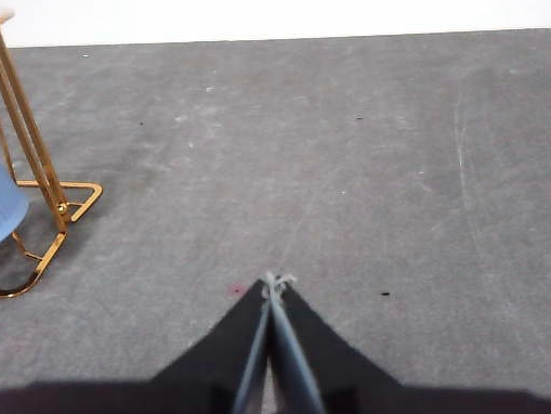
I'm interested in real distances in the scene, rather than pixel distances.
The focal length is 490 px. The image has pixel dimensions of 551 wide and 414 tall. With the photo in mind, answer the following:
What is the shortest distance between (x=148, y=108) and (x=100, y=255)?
240mm

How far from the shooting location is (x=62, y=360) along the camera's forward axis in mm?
261

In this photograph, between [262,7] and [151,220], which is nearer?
[151,220]

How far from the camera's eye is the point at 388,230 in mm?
337

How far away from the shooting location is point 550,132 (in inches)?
17.29

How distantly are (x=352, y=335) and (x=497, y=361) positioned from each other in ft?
0.238

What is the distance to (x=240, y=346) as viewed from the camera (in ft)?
0.299

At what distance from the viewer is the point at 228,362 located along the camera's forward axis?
0.281 feet

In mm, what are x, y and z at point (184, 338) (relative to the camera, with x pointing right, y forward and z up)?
(-50, 269, -72)

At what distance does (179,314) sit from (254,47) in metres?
0.497

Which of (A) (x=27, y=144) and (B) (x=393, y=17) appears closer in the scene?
(A) (x=27, y=144)

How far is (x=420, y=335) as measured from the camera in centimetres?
26.3

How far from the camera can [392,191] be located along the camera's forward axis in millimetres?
375

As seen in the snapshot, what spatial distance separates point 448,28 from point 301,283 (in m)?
0.557

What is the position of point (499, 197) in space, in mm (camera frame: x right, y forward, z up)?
(165, 362, 7)

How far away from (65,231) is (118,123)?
185 mm

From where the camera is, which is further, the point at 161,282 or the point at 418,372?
the point at 161,282

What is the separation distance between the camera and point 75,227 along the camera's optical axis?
35.7 centimetres

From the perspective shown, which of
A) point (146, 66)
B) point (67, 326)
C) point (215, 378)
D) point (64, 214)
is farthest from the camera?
point (146, 66)

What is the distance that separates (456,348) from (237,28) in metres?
0.587

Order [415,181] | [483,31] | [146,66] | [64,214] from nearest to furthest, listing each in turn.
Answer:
[64,214] < [415,181] < [146,66] < [483,31]

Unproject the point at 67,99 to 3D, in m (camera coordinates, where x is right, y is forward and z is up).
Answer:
(-0.238, 0.558, 0.123)

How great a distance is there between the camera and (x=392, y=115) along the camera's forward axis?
0.485m
